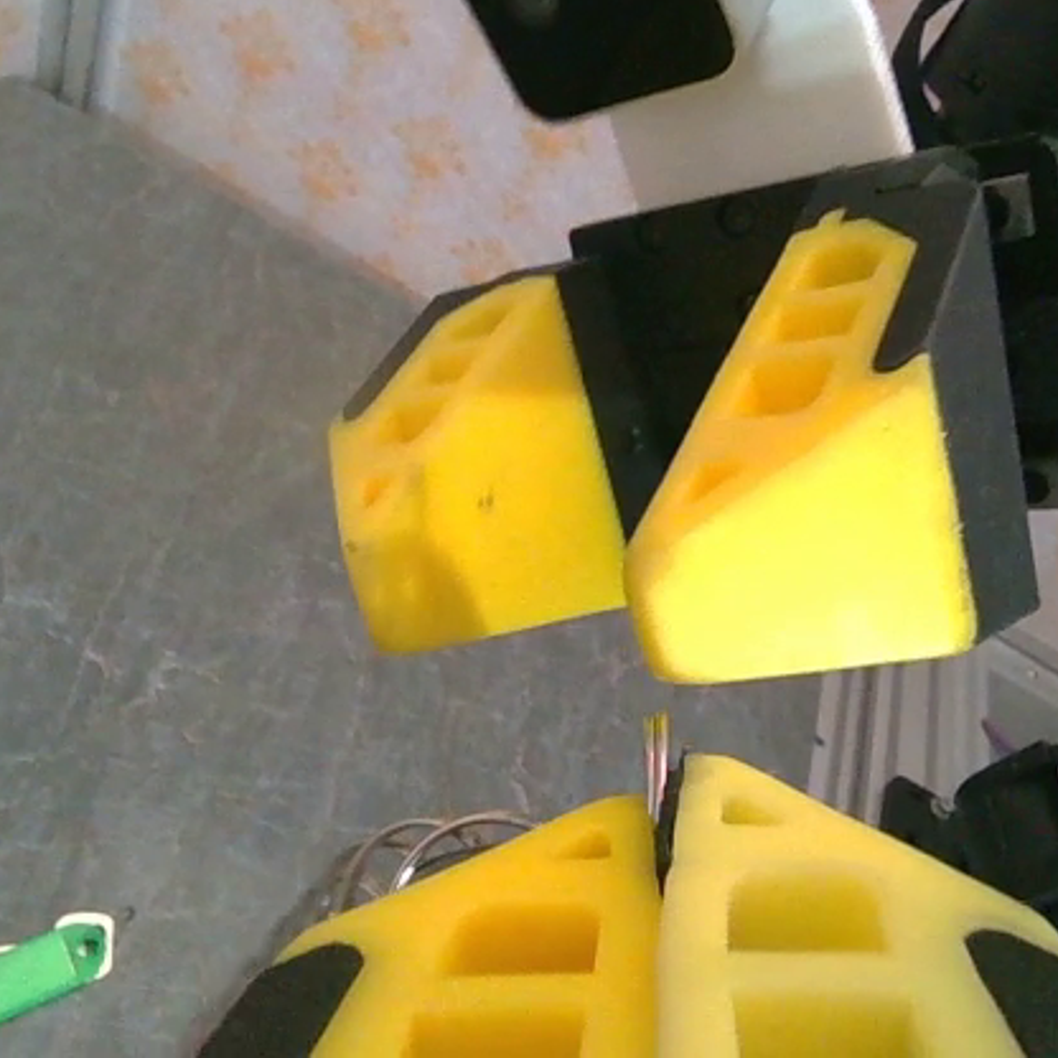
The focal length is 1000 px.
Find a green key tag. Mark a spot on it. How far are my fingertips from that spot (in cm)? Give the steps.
Where the fingertips would meet: at (664, 820), depth ≈ 9.4 cm
Green key tag: at (39, 970), depth ≈ 35.2 cm
Forward = object depth - fingertip depth = 35.2 - 9.4 = 25.8 cm
Right of the fingertips ≈ -21.9 cm
Down from the fingertips ≈ 15.0 cm
Total distance = √(forward² + right² + down²) = √(25.8² + (-21.9)² + 15.0²) = 37.0 cm
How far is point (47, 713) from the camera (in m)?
0.419
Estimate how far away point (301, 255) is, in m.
0.720
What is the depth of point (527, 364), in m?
0.151
